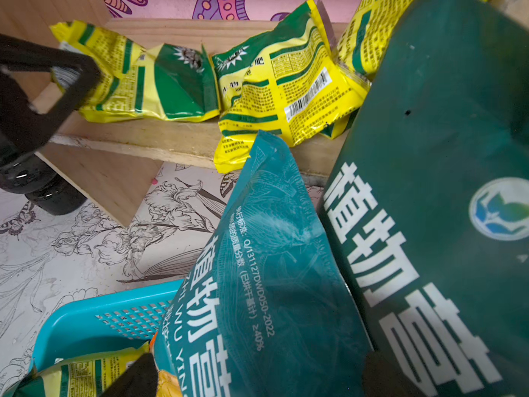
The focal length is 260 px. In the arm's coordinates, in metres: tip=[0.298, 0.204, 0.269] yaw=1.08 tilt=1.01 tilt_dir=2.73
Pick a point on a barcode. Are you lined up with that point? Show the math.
Barcode: at (294, 109)
Where the gripper would land, going straight down: (271, 372)
Error right in the picture ≈ 0.020 m
Error up in the picture ≈ 0.152 m
Picture right, in the arm's axes = (cos(yaw), sin(yaw)) = (cos(1.08), sin(1.08)) = (0.471, 0.882)
Picture up, in the arm's axes = (-sin(yaw), cos(yaw)) = (-0.882, 0.471)
Move = error right × picture right + error up × picture up = 0.020 × (0.471, 0.882) + 0.152 × (-0.882, 0.471) = (-0.125, 0.089) m
Target = tip + move = (0.298, 0.204) + (-0.125, 0.089) = (0.173, 0.293) m
Distance to move = √((-0.125)² + 0.089²) = 0.153 m
Lined up (within 0.02 m)? 0.153 ≥ 0.02, so no
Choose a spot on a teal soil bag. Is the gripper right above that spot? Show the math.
Teal soil bag: at (476, 218)
Where the gripper would land, going straight down: (271, 372)
Error right in the picture ≈ 0.078 m
Error up in the picture ≈ 0.043 m
Picture right, in the arm's axes = (cos(yaw), sin(yaw)) = (cos(1.08), sin(1.08)) = (0.471, 0.882)
Picture up, in the arm's axes = (-sin(yaw), cos(yaw)) = (-0.882, 0.471)
Move = error right × picture right + error up × picture up = 0.078 × (0.471, 0.882) + 0.043 × (-0.882, 0.471) = (-0.001, 0.089) m
Target = tip + move = (0.298, 0.204) + (-0.001, 0.089) = (0.297, 0.293) m
Distance to move = √((-0.001)² + 0.089²) = 0.089 m
Lined up (within 0.02 m)? 0.089 ≥ 0.02, so no
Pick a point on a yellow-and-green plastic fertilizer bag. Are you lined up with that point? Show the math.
Yellow-and-green plastic fertilizer bag: at (158, 82)
Where the gripper would land, going straight down: (271, 372)
Error right in the picture ≈ -0.089 m
Error up in the picture ≈ 0.193 m
Picture right, in the arm's axes = (cos(yaw), sin(yaw)) = (cos(1.08), sin(1.08)) = (0.471, 0.882)
Picture up, in the arm's axes = (-sin(yaw), cos(yaw)) = (-0.882, 0.471)
Move = error right × picture right + error up × picture up = -0.089 × (0.471, 0.882) + 0.193 × (-0.882, 0.471) = (-0.212, 0.012) m
Target = tip + move = (0.298, 0.204) + (-0.212, 0.012) = (0.086, 0.216) m
Distance to move = √((-0.212)² + 0.012²) = 0.212 m
Lined up (within 0.02 m)? 0.212 ≥ 0.02, so no
